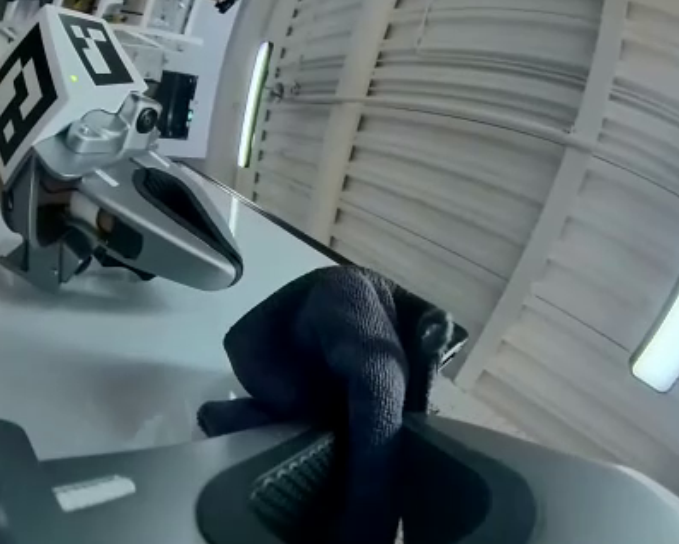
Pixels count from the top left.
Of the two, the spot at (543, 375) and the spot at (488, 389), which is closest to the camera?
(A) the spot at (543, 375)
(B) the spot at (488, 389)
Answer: (A)
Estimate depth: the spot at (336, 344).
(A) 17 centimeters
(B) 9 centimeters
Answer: (B)
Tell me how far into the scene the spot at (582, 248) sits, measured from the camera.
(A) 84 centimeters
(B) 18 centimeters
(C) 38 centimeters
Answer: (A)
